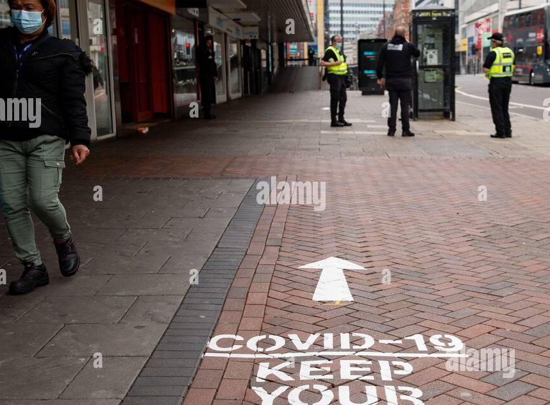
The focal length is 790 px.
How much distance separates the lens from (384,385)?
3574 millimetres

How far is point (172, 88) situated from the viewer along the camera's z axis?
2142 centimetres

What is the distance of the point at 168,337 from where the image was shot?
423cm

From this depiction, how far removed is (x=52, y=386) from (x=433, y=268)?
2.98 meters

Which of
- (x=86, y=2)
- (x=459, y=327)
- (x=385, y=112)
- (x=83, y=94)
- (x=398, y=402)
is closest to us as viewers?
(x=398, y=402)

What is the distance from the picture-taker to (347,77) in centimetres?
1691

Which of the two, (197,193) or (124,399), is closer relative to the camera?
(124,399)

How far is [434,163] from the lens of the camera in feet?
35.8

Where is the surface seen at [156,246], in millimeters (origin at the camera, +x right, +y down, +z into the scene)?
(-947, 350, 6326)

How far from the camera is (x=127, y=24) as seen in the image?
60.8 ft

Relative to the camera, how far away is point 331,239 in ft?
21.6

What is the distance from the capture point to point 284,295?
5024 mm

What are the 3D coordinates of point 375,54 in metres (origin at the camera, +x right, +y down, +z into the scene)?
(4.31, -6.28, 33.70)

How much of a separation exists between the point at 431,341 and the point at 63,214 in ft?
8.55

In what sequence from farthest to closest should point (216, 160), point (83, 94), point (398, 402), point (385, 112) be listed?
point (385, 112)
point (216, 160)
point (83, 94)
point (398, 402)

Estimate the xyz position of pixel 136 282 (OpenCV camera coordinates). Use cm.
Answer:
(-93, 53, 528)

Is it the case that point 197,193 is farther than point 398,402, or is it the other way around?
point 197,193

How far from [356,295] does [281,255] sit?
1.17 metres

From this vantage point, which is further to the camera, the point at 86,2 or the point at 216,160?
the point at 86,2

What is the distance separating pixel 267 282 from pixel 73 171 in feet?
19.6

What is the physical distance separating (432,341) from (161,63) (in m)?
18.0

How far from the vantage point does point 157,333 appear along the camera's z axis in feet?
14.1

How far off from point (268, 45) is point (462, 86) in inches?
502
